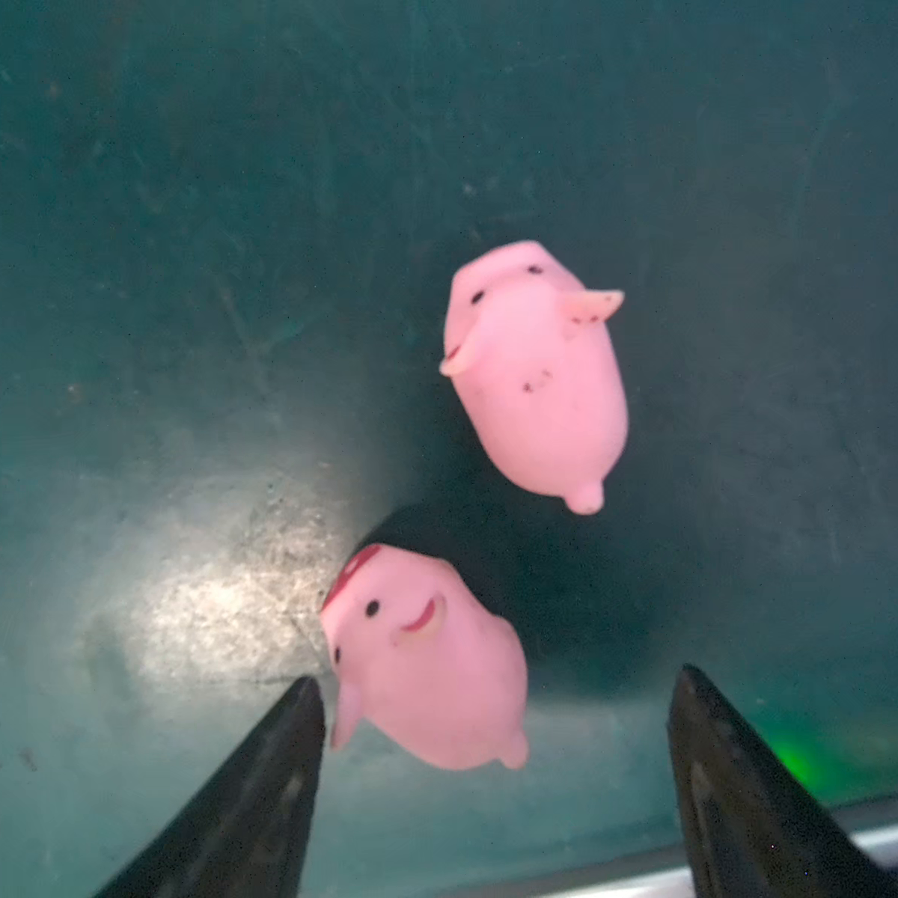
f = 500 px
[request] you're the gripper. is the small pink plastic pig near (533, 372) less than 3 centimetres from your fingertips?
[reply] no
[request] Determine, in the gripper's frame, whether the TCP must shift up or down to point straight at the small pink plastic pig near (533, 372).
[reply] up
